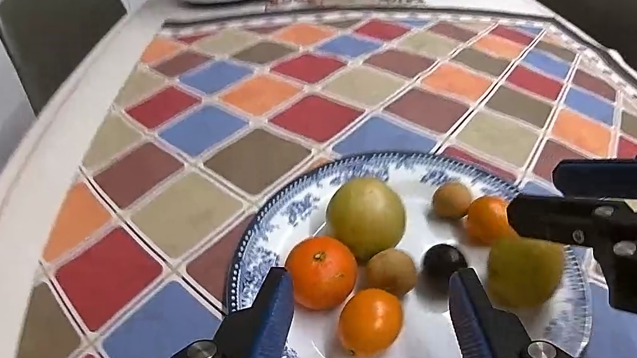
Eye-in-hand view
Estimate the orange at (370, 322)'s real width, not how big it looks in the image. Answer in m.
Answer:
Around 0.032 m, I'd say.
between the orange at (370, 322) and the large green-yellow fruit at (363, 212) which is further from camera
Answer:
The large green-yellow fruit.
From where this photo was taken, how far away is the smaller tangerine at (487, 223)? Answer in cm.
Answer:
The camera is 23.7 cm from the smaller tangerine at (487, 223).
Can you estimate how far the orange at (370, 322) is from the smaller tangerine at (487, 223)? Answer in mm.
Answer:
101 mm or so.
